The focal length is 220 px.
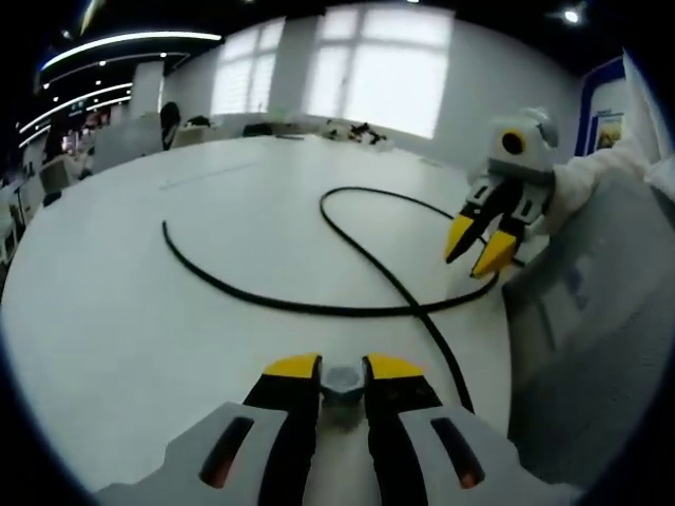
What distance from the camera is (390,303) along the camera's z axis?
0.185m

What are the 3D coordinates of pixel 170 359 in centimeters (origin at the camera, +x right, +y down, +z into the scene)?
(-10.8, 6.6, 10.0)

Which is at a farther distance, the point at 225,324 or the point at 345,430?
the point at 225,324

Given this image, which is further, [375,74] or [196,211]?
[375,74]

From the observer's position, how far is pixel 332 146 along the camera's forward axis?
1.070m

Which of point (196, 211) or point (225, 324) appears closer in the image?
point (225, 324)

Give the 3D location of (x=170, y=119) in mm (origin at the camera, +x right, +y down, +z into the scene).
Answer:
(-1589, -1272, 1333)

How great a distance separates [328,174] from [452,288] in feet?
1.351

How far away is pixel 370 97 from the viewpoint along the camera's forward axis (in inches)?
73.60

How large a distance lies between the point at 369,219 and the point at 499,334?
0.234 metres

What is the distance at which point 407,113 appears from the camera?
1806 millimetres

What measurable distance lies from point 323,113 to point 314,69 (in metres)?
0.612

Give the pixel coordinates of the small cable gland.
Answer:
[341,380]

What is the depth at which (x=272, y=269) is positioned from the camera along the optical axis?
19.6 centimetres

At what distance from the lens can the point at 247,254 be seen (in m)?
0.207

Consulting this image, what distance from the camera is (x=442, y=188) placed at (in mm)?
683

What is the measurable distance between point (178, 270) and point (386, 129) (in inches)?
91.05

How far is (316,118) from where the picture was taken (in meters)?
2.221
